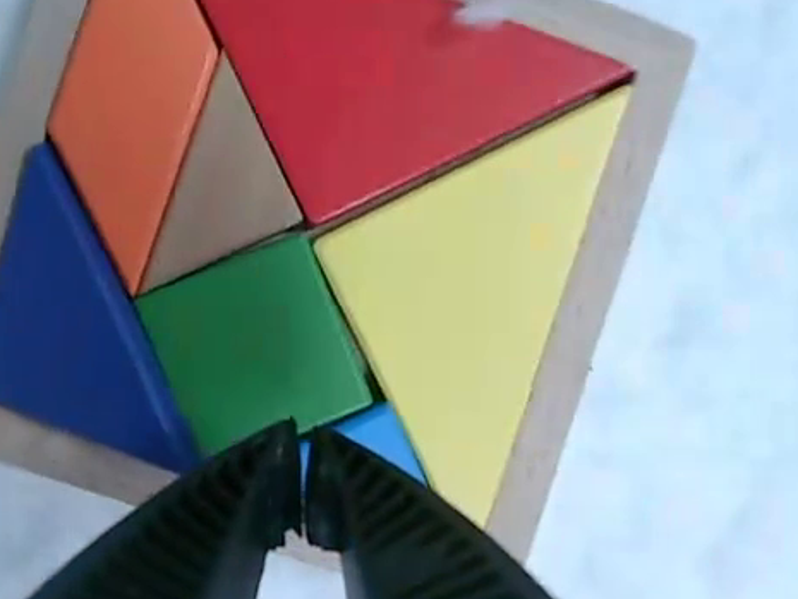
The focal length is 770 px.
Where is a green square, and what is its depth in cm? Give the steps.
Position in the image: (251, 342)
Endpoints: (170, 389), (341, 313)
Size in pixels = sqrt((341 - 170)**2 + (389 - 313)**2) = 187 px
Real size ~ 3.4 cm
Depth = focal length * real size / size in pixels = 770 * 3.4 / 187 = 14.0 cm
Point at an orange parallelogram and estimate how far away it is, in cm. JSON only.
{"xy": [131, 93], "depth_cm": 13.7}
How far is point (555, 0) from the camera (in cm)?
14.2
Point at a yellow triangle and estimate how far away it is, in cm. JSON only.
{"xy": [488, 290], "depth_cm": 14.4}
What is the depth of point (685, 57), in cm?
14.4
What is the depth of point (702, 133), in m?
0.152
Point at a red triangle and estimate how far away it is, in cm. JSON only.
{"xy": [386, 69], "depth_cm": 14.0}
